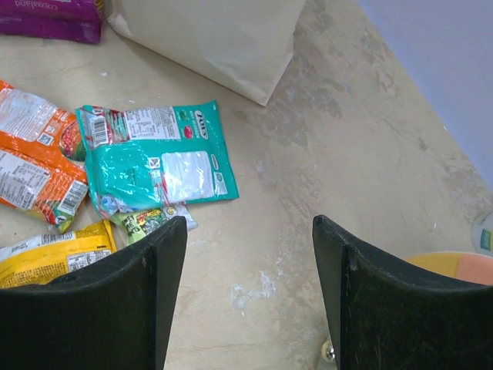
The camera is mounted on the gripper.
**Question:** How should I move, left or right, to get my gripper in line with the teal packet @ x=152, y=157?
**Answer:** Left

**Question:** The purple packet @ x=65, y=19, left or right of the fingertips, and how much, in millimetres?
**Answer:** 235 millimetres left

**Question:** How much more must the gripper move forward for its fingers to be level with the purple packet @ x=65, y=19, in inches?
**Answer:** Around 12.8 inches

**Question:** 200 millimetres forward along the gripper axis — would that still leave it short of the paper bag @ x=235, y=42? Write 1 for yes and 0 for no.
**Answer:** 1

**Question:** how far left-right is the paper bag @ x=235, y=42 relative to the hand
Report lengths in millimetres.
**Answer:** 19 millimetres left

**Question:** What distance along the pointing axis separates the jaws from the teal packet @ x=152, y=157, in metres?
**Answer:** Around 0.165 metres

